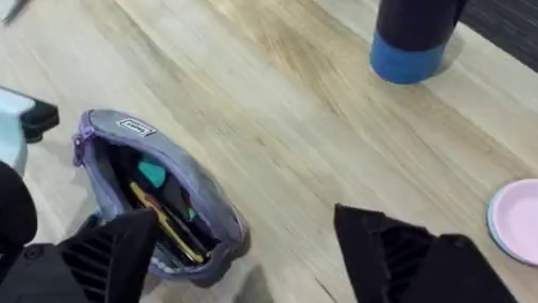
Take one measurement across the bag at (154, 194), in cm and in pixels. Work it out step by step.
True size ≈ 21.4 cm
Edges: (82, 115), (225, 272)
Apparent size = √((225 - 82)² + (272 - 115)²) = 212 px
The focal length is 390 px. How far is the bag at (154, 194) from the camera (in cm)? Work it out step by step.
Depth = focal length × true size / apparent size = 390 × 21.4 / 212 = 39.4 cm
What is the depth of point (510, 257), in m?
0.355
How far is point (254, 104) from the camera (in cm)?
45.6
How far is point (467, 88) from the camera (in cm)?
41.3
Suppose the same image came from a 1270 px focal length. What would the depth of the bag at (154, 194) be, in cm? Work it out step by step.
Depth = focal length × true size / apparent size = 1270 × 21.4 / 212 = 128.2 cm
